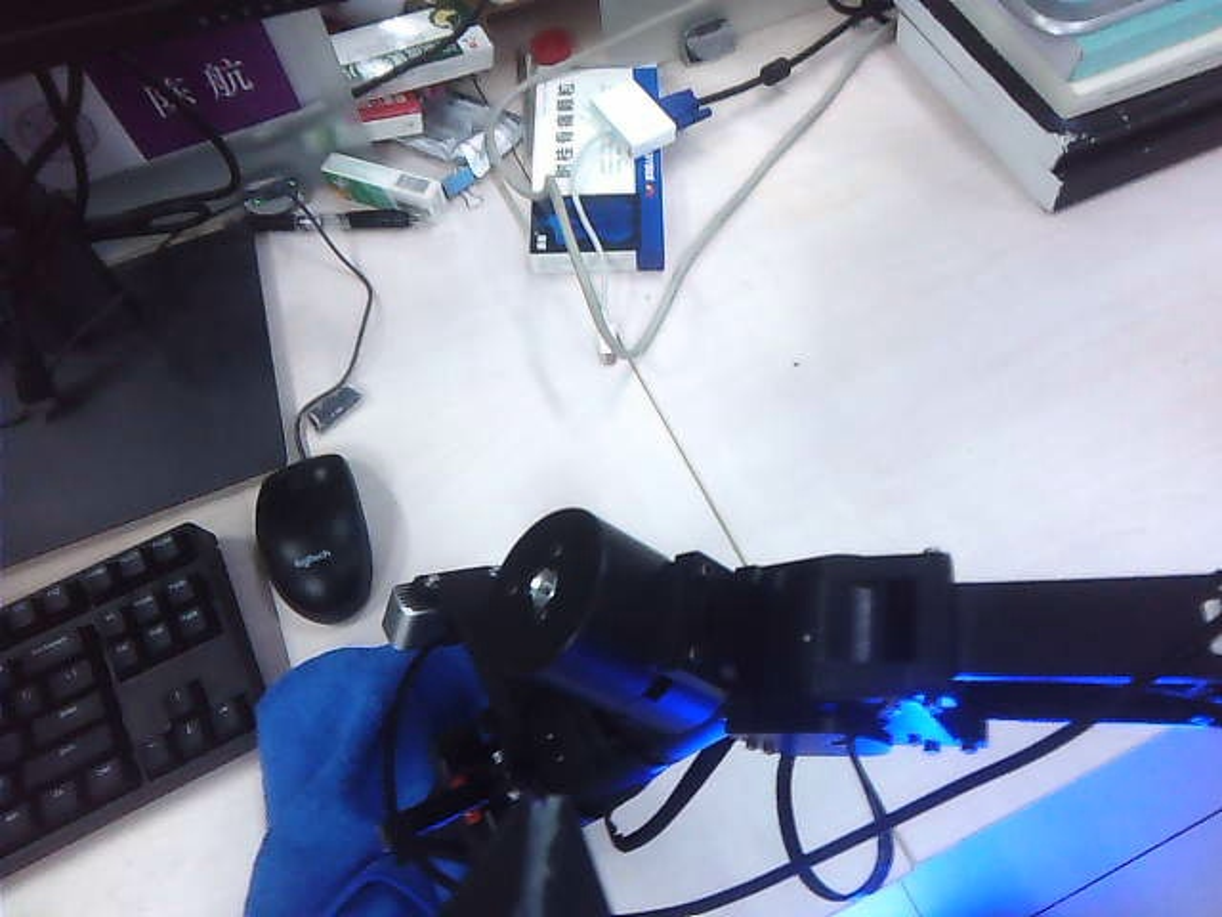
With pixel rows counted downward from the top edge, which has the larger row number, the dark mouse or the bright blue terry rag?
A: the dark mouse
B: the bright blue terry rag
B
In top-left-origin pixel coordinates, would checking whether the y of the bright blue terry rag is below the y of the dark mouse numerically return true?
A: no
B: yes
A
In the picture, is moving to the dark mouse from the centre a move towards or away from the left edge?
A: towards
B: away from
A
